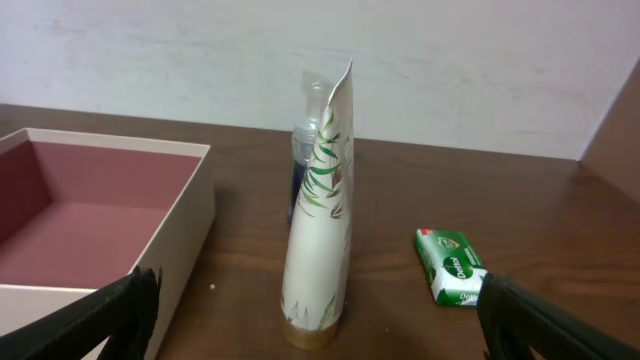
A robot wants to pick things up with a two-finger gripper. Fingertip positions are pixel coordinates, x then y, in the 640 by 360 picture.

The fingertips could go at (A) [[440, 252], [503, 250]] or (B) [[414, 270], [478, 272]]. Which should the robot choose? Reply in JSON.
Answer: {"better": "B", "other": "finger_hits_object"}

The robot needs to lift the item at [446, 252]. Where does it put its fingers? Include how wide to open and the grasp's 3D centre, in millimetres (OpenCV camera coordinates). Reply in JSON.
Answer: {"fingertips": [[415, 273], [483, 277]], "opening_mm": 74, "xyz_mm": [136, 100, 332]}

